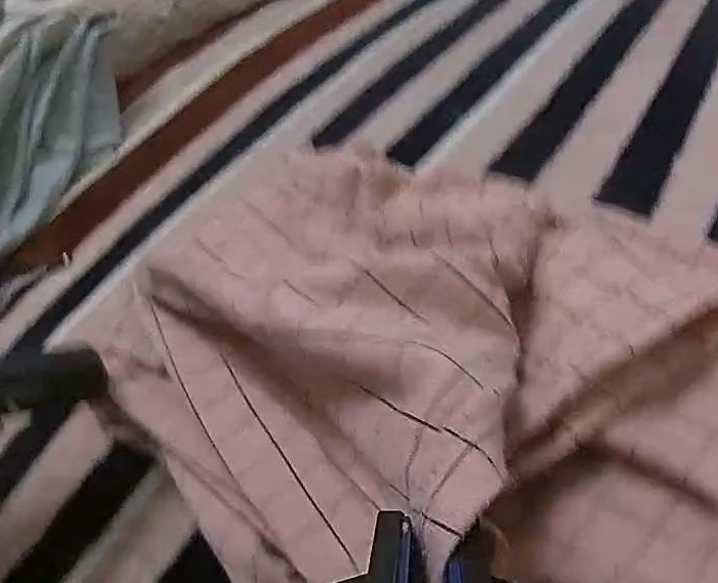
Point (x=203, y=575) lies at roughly 21.5 centimeters from the camera.
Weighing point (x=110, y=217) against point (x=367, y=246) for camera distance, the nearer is point (x=367, y=246).
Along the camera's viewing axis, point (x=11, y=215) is 45.5 centimeters out.
